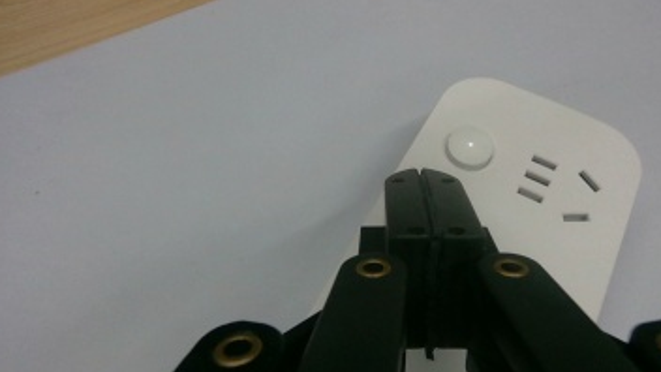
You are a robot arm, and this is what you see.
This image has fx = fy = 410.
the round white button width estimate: 1.4 cm
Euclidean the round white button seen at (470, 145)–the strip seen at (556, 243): 3.9 cm
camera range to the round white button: 12.7 cm
